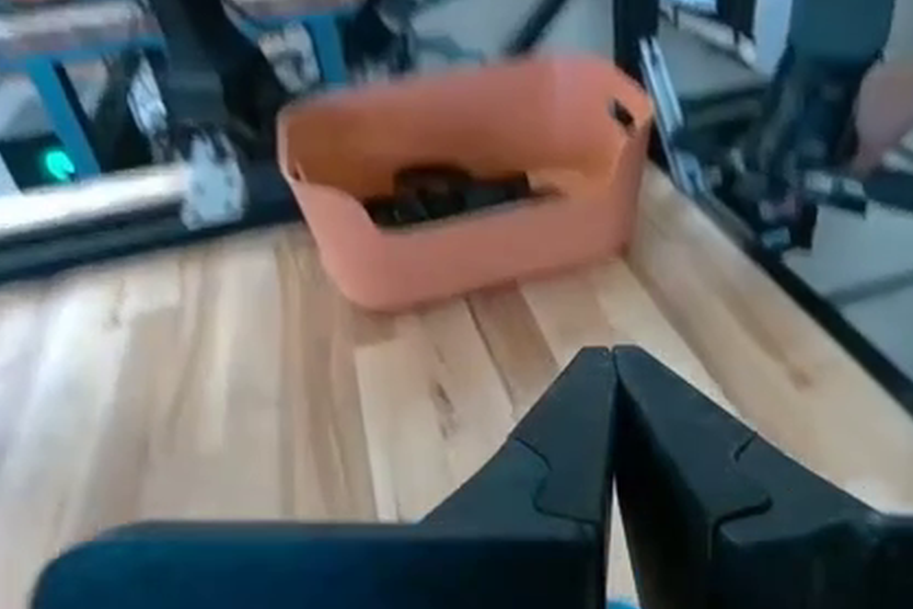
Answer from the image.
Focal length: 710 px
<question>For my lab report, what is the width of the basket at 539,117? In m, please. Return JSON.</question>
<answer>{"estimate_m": 0.252}</answer>
